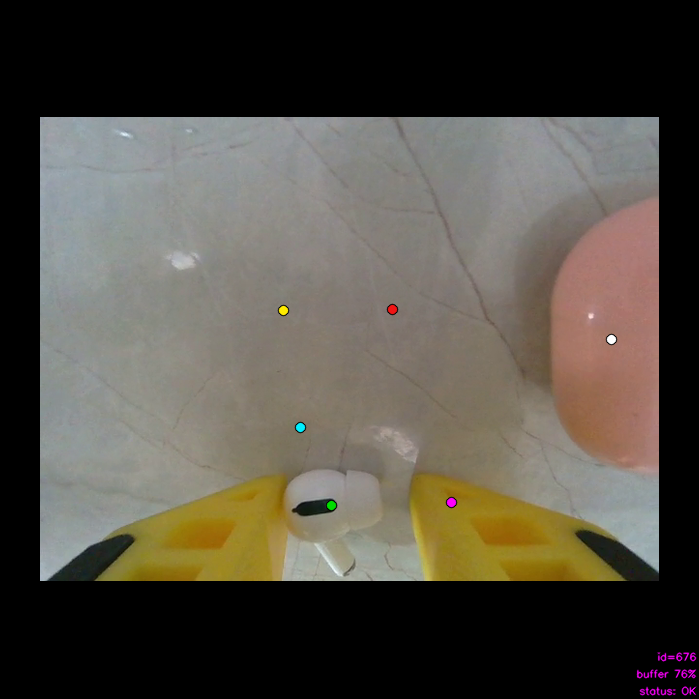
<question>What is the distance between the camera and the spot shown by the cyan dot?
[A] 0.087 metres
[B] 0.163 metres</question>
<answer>A</answer>
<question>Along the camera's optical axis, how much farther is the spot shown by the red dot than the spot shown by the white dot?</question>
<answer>0.020 metres.</answer>
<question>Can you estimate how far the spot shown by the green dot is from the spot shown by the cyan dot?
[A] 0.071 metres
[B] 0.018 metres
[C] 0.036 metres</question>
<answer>B</answer>
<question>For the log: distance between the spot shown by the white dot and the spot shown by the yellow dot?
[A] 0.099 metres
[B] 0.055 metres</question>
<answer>B</answer>
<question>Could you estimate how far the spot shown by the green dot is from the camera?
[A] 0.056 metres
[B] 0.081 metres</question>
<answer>B</answer>
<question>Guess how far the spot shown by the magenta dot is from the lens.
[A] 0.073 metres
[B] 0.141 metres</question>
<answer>A</answer>
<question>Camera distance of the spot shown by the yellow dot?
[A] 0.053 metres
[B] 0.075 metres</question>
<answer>B</answer>
